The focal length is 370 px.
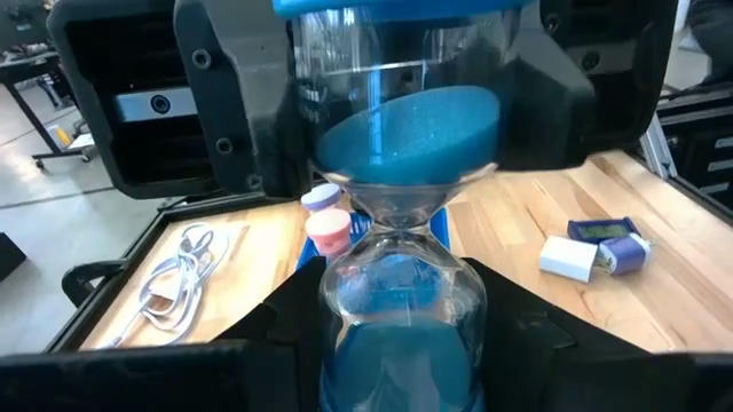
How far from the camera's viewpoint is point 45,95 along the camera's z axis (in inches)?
153.96

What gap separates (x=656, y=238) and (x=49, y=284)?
2.613 m

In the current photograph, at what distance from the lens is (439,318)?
0.073 metres

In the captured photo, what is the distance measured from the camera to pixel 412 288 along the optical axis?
7.6cm

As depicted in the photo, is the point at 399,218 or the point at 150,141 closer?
the point at 399,218

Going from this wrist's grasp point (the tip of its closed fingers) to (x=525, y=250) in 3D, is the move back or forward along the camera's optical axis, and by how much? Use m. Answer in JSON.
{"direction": "forward", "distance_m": 0.304}

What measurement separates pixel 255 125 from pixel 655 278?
1.368ft

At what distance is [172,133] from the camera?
0.122 metres

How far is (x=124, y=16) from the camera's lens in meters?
0.105

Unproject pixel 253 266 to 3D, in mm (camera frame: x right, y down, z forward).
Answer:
(-150, 73, 478)

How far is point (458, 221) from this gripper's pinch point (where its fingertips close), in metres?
0.383

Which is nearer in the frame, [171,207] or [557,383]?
[557,383]

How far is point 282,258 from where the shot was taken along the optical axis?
0.481 metres

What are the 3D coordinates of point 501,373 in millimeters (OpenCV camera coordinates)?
(27, 34, 77)

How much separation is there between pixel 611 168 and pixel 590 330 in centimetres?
54.2

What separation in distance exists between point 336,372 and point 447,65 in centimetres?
6.4

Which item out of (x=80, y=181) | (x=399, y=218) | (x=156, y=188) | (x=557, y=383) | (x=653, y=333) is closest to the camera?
(x=557, y=383)

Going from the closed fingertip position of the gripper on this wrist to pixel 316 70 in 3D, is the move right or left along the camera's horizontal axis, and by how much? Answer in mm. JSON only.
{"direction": "left", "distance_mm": 20}

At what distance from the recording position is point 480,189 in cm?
52.9

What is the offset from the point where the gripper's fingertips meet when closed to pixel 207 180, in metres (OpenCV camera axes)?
(-0.063, -0.029, 0.012)

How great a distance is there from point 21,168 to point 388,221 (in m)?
4.955

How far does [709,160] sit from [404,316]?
731mm

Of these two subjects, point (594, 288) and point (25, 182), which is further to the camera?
point (25, 182)

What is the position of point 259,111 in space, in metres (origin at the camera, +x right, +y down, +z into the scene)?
(-0.019, -0.017, 0.065)

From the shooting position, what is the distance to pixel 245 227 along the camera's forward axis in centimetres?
55.7

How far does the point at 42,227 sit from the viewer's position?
8.364ft

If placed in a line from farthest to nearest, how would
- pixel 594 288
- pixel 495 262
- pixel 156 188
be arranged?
pixel 495 262 > pixel 594 288 > pixel 156 188
